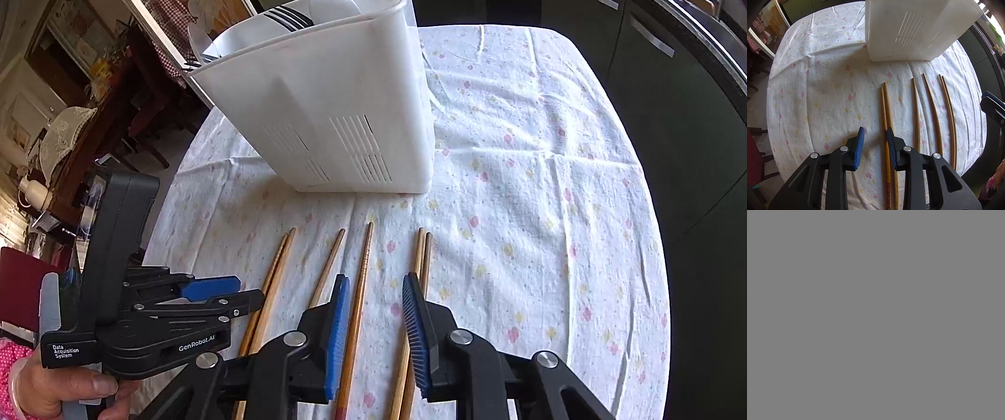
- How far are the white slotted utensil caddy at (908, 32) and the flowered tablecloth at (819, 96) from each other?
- 148 millimetres
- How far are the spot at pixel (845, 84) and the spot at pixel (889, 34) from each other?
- 91 millimetres
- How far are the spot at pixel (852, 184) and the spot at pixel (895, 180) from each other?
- 66 millimetres
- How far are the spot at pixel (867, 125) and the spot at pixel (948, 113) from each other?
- 148 millimetres
